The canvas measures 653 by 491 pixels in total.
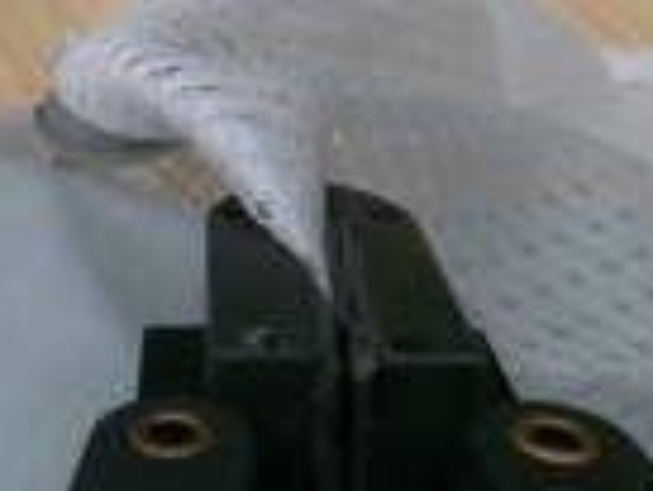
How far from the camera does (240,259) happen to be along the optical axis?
0.091 meters

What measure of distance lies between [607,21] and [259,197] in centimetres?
21.7

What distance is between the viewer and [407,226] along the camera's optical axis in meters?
0.098

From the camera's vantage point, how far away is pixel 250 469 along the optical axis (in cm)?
6.8

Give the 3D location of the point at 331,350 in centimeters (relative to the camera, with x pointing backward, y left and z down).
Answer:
(-8.4, 0.0, 0.8)

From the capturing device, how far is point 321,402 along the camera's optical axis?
0.079m

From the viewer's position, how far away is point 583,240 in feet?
0.683

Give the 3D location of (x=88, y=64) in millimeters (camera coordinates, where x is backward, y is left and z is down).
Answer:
(-136, 32, -24)

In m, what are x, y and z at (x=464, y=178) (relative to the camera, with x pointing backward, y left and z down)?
(-0.189, -0.024, -0.012)

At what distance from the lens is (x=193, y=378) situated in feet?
0.280

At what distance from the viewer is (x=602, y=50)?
280mm

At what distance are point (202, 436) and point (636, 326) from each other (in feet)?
0.512

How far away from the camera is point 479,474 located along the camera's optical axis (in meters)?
0.070

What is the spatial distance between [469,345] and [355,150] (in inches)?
3.59

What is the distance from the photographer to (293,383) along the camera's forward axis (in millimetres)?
77
